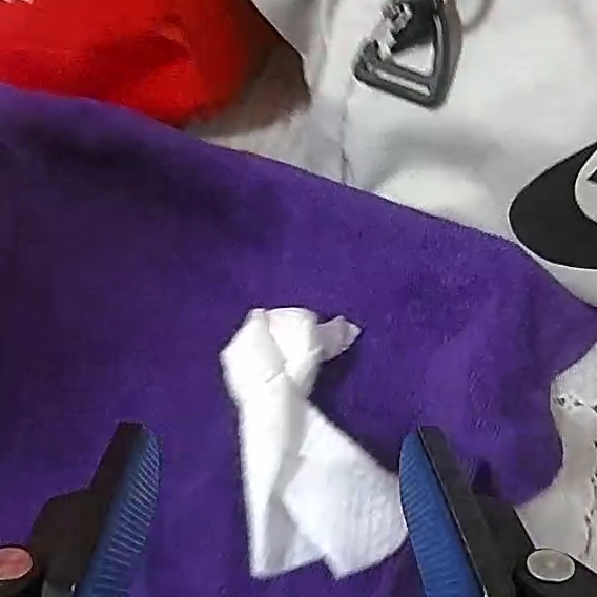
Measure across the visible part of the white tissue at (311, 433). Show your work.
True size ≈ 8.4 cm
Opposite edges: (293, 308), (331, 571)
Size in pixels = √((331 - 293)² + (571 - 308)²) = 266 px
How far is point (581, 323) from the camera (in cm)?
21.3
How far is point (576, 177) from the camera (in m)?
0.184
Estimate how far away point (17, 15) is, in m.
0.245
